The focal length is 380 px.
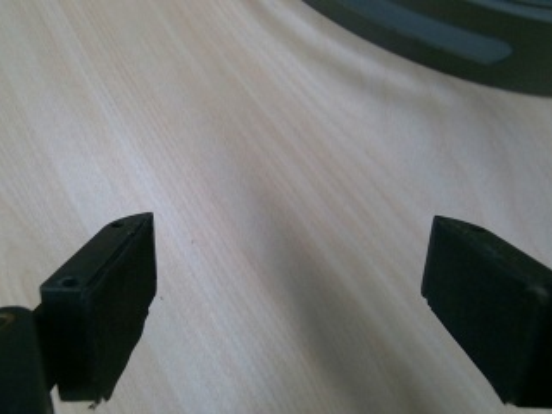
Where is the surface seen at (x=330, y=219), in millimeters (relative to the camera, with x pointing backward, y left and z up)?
(-149, -21, -5)

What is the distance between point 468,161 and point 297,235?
0.230 feet

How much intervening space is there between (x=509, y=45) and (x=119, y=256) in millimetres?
131

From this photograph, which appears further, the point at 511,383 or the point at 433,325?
the point at 433,325

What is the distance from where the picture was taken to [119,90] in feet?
0.55

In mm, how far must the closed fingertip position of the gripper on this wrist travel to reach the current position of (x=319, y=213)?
41

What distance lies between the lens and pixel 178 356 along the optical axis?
150 mm

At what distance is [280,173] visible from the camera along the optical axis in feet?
0.51

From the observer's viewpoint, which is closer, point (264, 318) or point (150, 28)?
point (264, 318)

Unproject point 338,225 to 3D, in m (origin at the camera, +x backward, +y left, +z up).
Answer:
(-0.149, -0.024, -0.007)

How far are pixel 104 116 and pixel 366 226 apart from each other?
12.5 centimetres

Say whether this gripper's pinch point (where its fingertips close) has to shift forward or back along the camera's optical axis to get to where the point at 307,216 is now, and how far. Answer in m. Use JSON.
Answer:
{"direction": "forward", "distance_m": 0.038}

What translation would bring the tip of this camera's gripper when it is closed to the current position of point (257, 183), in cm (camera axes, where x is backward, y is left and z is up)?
(-4.2, 0.9, 1.6)

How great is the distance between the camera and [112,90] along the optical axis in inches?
6.58

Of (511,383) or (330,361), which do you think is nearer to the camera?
(511,383)

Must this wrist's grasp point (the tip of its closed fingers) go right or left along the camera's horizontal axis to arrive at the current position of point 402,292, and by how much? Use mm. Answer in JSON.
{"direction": "right", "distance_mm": 45}

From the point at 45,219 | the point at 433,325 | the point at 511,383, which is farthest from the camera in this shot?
the point at 45,219

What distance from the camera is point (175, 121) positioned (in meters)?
0.16

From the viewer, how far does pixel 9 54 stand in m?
0.18

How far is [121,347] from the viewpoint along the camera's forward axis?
0.248 feet

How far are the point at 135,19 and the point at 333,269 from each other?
144mm

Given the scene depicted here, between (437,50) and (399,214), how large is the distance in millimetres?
62

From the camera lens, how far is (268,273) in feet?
0.49

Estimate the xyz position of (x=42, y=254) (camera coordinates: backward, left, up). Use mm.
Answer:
(-162, 105, -21)

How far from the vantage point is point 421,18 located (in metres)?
0.14

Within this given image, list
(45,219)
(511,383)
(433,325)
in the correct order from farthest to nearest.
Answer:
(45,219)
(433,325)
(511,383)

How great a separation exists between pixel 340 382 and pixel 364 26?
138 millimetres
